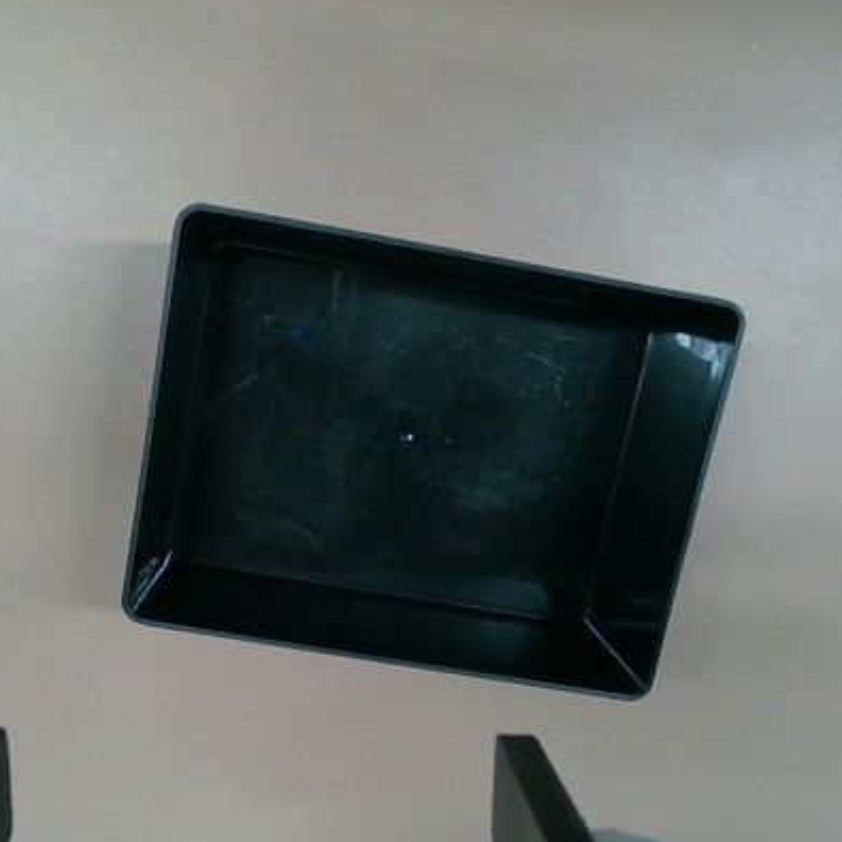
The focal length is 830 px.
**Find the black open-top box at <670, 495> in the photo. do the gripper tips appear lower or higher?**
lower

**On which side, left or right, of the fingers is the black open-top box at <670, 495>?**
right

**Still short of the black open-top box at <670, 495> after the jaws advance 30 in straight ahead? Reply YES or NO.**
NO

